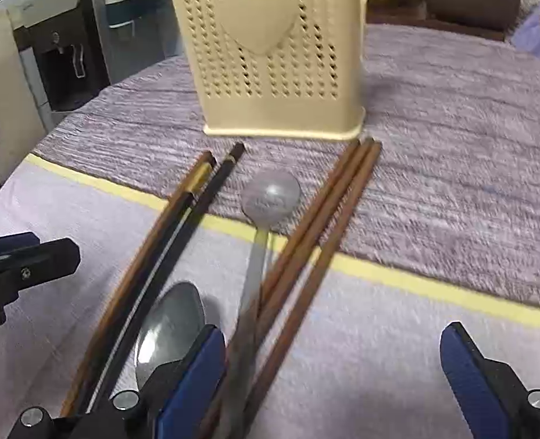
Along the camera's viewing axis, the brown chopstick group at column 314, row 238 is 18.5 centimetres out.
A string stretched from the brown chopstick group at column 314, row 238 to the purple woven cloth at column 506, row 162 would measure 15.8 centimetres.
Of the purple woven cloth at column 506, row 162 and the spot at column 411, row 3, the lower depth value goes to the purple woven cloth at column 506, row 162.
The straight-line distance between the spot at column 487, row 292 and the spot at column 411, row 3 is 86.7 centimetres.
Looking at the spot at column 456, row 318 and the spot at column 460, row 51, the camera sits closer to the spot at column 456, row 318.
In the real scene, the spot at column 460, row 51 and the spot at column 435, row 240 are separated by 38.8 centimetres, point to point.
